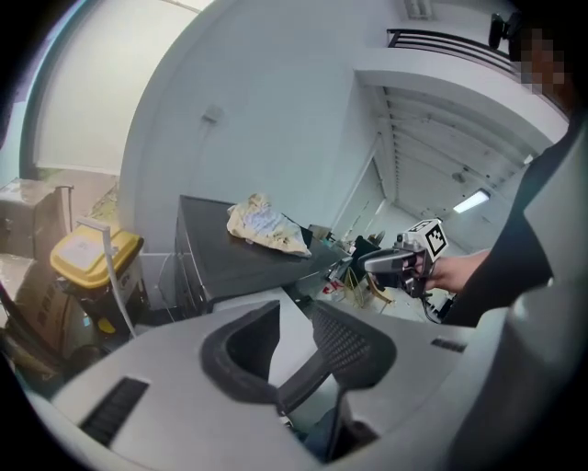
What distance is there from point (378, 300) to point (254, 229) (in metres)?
3.197

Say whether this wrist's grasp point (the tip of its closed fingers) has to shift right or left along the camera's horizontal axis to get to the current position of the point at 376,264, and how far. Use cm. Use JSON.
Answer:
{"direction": "right", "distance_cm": 14.5}

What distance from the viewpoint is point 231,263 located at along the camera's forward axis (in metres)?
0.288

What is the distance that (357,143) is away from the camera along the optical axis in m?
1.487

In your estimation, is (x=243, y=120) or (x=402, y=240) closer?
(x=402, y=240)

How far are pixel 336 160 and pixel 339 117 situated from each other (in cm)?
45.9

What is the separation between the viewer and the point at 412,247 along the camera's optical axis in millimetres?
233

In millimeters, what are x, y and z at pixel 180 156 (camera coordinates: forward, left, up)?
(535, 591, 401)

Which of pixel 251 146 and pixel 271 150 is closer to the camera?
pixel 251 146

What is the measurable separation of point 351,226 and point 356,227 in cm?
54.0

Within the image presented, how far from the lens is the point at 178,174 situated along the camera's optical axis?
0.574 metres

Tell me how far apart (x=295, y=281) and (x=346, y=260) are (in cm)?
162.5

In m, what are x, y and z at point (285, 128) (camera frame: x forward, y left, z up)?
(0.831, 0.070, 0.748)

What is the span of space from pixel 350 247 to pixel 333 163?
2.830 meters

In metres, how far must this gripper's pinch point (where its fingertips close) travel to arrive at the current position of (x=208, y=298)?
0.178

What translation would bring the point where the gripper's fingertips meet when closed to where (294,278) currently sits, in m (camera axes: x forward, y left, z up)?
(0.236, 0.010, -0.059)

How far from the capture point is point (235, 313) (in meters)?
0.084

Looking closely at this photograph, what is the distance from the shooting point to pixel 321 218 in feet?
6.068

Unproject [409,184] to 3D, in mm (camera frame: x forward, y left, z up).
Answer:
(3085, -3173, 1399)

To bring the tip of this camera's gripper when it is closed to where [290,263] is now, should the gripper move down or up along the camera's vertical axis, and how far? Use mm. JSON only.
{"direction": "down", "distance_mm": 33}

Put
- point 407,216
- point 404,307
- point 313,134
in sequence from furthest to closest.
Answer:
point 407,216, point 404,307, point 313,134

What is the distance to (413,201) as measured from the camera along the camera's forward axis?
383.9 cm

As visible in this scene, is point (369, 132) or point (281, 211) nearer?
point (281, 211)

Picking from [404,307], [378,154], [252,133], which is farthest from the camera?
[404,307]

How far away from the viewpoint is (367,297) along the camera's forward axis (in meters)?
2.589

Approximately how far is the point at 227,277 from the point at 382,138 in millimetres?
2825

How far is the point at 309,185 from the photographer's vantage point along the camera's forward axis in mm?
1333
